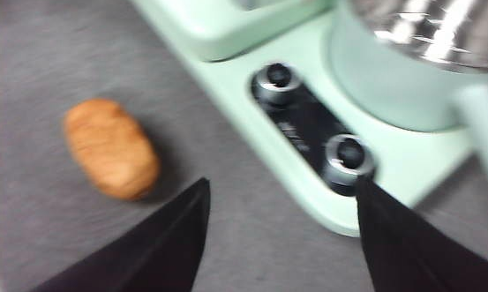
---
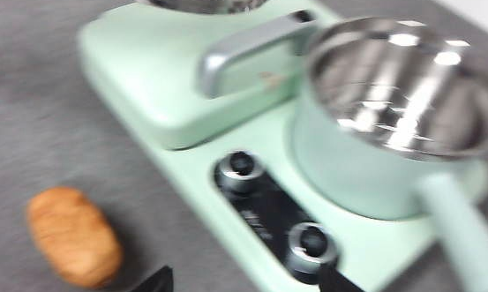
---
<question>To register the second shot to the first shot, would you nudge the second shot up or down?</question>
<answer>up</answer>
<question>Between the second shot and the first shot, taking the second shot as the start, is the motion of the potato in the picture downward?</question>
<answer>no</answer>
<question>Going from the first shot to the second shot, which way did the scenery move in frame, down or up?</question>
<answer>down</answer>
